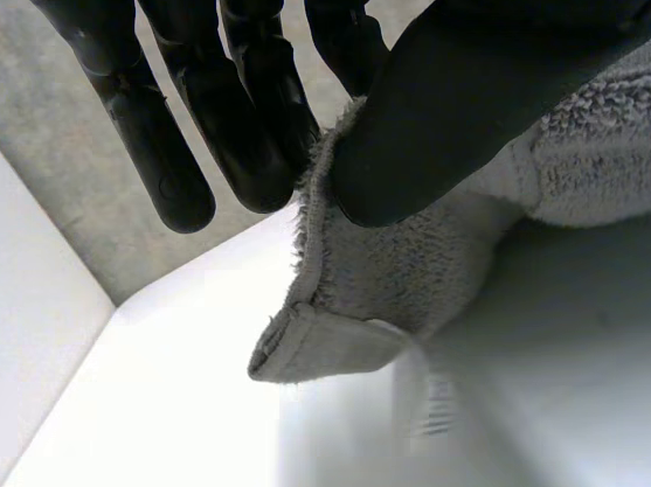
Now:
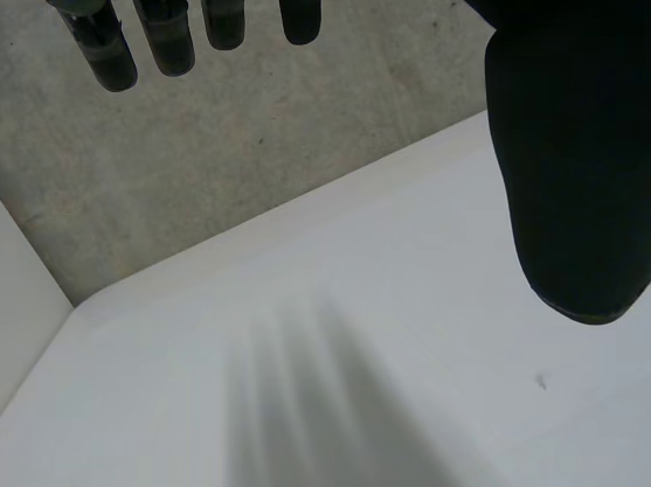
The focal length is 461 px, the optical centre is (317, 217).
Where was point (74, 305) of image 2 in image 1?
[116, 305]
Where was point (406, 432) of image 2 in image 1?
[460, 387]
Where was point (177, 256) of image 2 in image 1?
[213, 250]
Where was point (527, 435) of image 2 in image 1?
[595, 376]
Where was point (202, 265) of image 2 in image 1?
[238, 256]
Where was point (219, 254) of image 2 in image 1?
[254, 243]
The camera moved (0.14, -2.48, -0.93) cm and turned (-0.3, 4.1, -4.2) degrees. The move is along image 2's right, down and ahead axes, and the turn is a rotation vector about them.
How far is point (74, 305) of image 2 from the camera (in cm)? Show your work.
Match in image 1: (116, 305)
Lens distortion: small
Corrected for the turn = (116, 305) rotated by (0.3, -4.1, 4.2) degrees = (70, 289)
Shift in y = 289 - 305 = -16 px
Pixels from centre = 289 - 217 = 72 px
Depth = (focal length * move down - pixels from centre * move ahead) / shift = (461 * (-2.48) - 72 * (-0.93)) / (-16) = (-1143.28 - (-66.96)) / (-16) = -1076.32 / (-16) = 67.3 cm
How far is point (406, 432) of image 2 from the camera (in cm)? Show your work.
Match in image 1: (460, 387)
Lens distortion: small
Corrected for the turn = (460, 387) rotated by (0.3, -4.1, 4.2) degrees = (412, 390)
Shift in y = 390 - 432 = -42 px
Pixels from centre = 390 - 217 = 173 px
Depth = (focal length * move down - pixels from centre * move ahead) / shift = (461 * (-2.48) - 173 * (-0.93)) / (-42) = (-1143.28 - (-160.89)) / (-42) = -982.39 / (-42) = 23.4 cm
